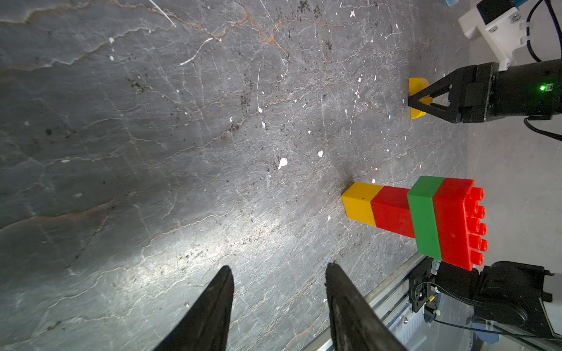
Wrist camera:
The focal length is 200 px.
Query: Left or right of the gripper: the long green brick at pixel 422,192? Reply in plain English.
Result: From what I can see, right.
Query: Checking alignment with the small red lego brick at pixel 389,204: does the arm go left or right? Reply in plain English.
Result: It's right for the small red lego brick at pixel 389,204.
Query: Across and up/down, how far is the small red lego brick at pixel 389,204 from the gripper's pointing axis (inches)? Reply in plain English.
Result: The alignment correction needed for the small red lego brick at pixel 389,204 in the gripper's frame is 4.2 inches to the right and 1.2 inches down.
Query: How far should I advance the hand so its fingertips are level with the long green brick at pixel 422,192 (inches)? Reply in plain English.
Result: Looks like 3.1 inches.
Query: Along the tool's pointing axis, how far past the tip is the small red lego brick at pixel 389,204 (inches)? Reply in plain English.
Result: Still 3.8 inches.
